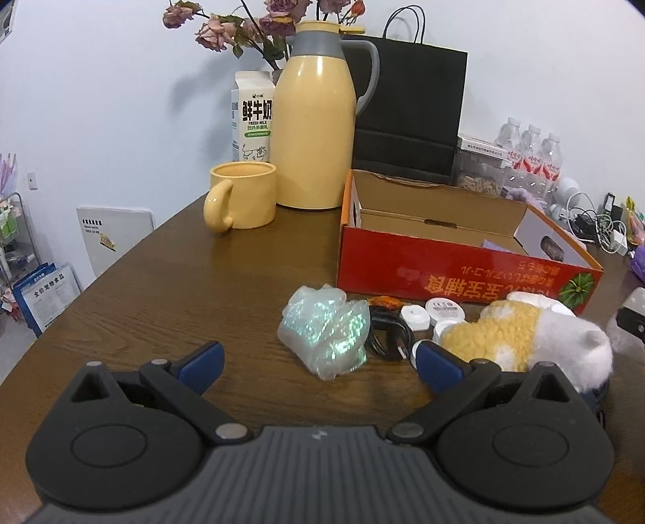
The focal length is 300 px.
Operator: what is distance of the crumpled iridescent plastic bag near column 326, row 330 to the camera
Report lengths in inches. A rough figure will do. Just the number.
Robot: 8
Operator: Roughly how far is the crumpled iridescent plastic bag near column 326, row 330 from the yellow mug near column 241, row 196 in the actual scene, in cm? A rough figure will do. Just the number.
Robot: 26
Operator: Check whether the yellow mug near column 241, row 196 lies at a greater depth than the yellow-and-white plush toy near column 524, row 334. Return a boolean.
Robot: True
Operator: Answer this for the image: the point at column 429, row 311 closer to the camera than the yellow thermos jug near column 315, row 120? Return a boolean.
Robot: True
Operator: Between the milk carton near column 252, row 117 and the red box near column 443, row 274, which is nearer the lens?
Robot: red box
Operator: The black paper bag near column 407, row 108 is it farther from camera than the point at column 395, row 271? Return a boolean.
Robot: True
